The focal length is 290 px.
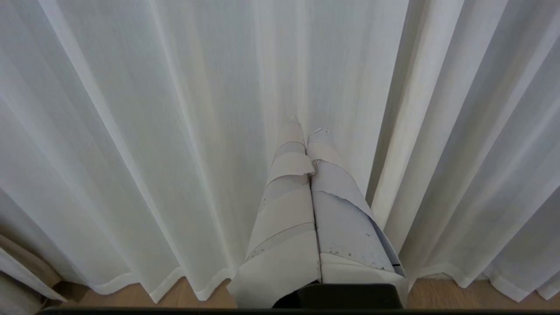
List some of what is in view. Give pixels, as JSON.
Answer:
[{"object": "curtains", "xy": [153, 131]}]

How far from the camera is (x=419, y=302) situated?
1073 mm

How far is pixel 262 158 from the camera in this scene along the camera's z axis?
0.686m
